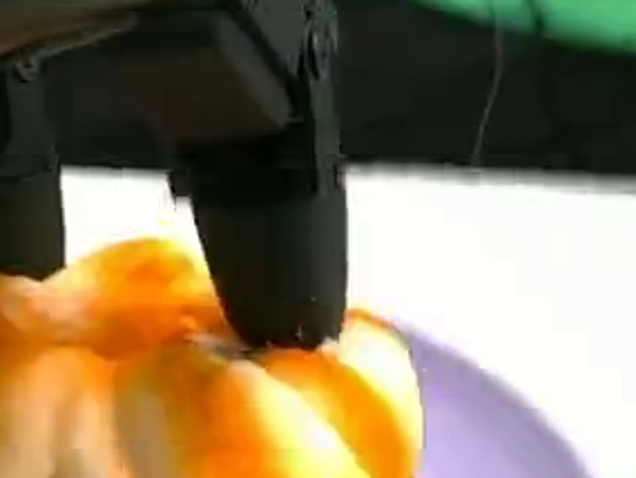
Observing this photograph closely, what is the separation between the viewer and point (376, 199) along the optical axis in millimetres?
499

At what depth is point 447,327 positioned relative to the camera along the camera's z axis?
0.362 meters

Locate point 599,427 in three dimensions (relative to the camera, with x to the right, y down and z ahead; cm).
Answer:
(9.2, 6.3, 30.6)

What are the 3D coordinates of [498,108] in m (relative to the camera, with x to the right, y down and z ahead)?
(0.146, -0.108, 0.746)

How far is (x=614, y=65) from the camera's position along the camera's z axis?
73.8 cm

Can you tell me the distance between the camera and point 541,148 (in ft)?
2.485

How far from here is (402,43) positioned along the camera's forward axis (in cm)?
72.8

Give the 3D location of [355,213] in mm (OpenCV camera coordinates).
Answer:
(19, -14, 476)

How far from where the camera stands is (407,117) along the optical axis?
2.446ft

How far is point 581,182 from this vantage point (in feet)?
2.509

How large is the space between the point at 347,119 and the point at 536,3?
0.177m

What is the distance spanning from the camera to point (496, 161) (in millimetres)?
759

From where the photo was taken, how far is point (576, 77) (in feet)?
2.427
